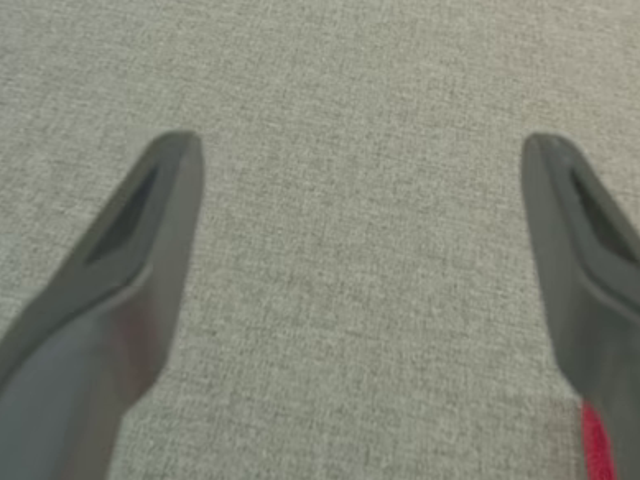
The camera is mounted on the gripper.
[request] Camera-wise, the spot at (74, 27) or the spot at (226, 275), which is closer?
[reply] the spot at (226, 275)
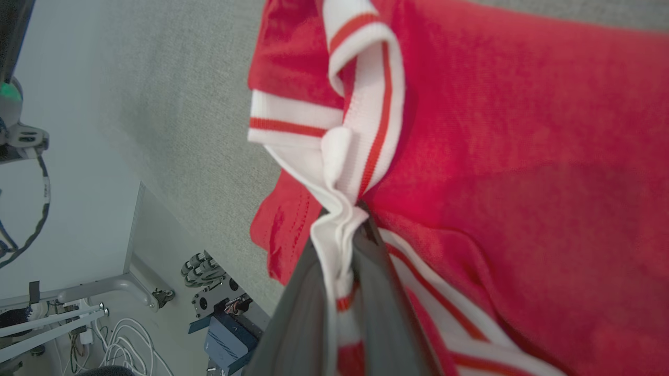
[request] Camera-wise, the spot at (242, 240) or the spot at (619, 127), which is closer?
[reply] the spot at (619, 127)
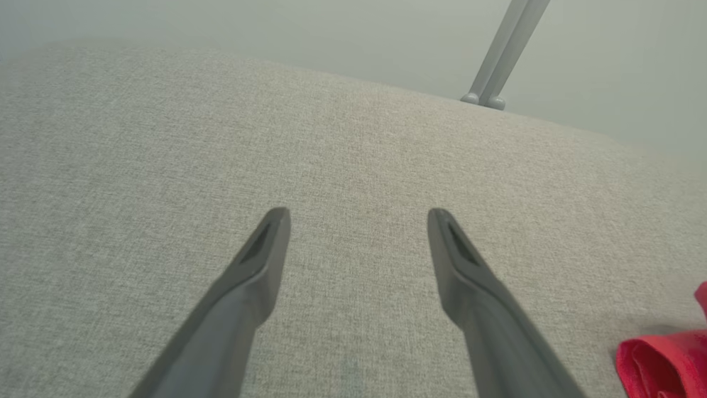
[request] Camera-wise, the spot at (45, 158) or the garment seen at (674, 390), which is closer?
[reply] the garment seen at (674, 390)
